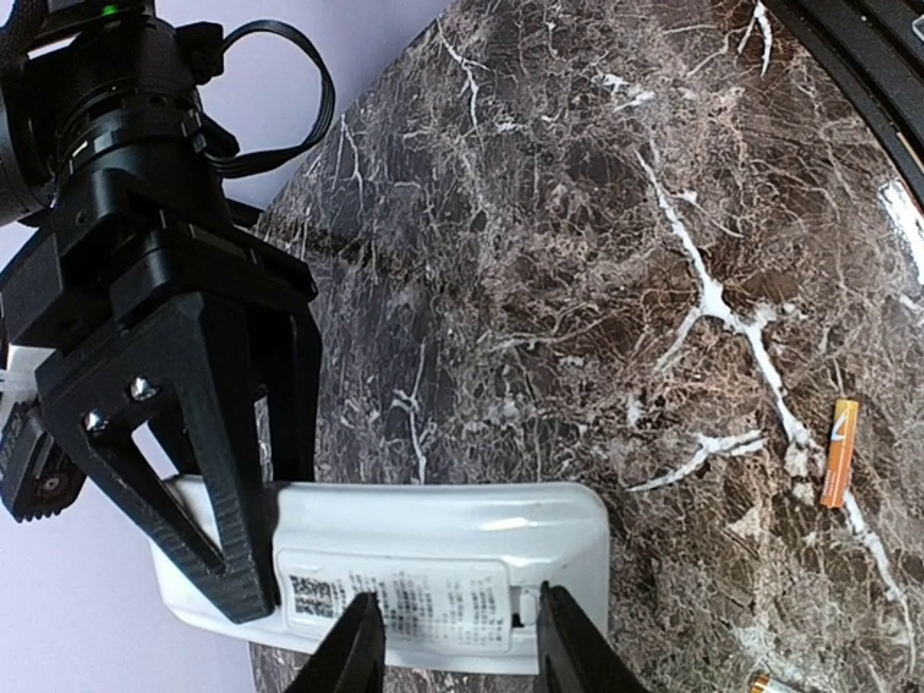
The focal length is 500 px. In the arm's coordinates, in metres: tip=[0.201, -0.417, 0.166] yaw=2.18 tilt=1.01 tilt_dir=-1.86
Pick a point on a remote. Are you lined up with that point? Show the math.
Remote: pixel (433, 556)
Where the gripper would land if it went straight down: (478, 607)
Error right in the image ~ -0.006 m
Error up in the image ~ 0.012 m
Image right, in the arm's axes = (cos(yaw), sin(yaw)) = (cos(2.18), sin(2.18)) = (-0.572, 0.820)
Image up, in the arm's axes = (-sin(yaw), cos(yaw)) = (-0.820, -0.572)
Move = error right * image right + error up * image up = -0.006 * (-0.572, 0.820) + 0.012 * (-0.820, -0.572) = (-0.006, -0.012) m
Goal = tip + move = (0.201, -0.417) + (-0.006, -0.012) = (0.195, -0.429) m
Length of the move = sqrt((-0.006)**2 + (-0.012)**2) = 0.013 m
Lined up (within 0.02 m)? 0.013 < 0.02, so yes
